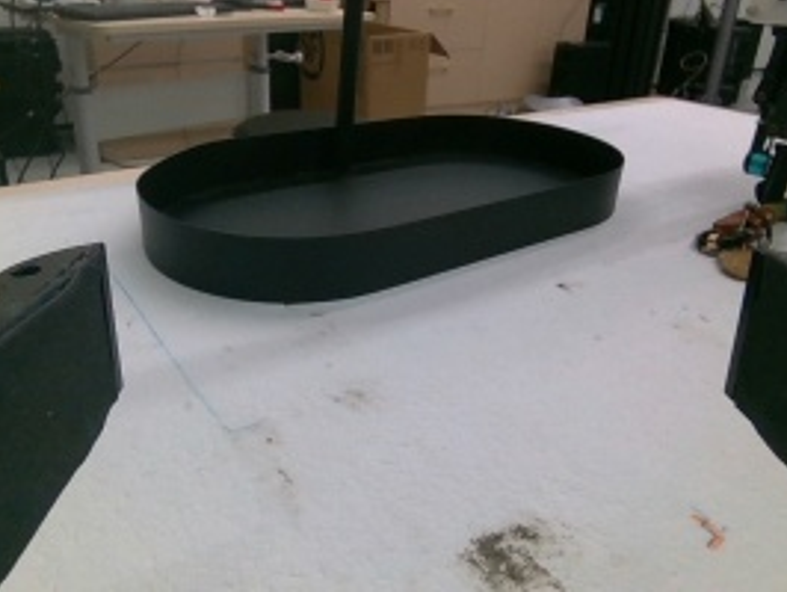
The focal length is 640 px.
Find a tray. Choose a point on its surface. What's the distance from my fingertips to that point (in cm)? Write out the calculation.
Where the fingertips would meet: pixel (413, 279), depth ≈ 11.4 cm
Tray: pixel (303, 214), depth ≈ 36.6 cm
Ahead = object depth - fingertip depth = 36.6 - 11.4 = 25.2 cm
Right of the fingertips ≈ -4.1 cm
Down from the fingertips ≈ -2.0 cm
Distance = √(ahead² + right² + down²) = √(25.2² + (-4.1)² + (-2.0)²) = 25.6 cm
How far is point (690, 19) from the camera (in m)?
3.33
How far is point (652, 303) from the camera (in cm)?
29.1
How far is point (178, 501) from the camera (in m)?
0.17
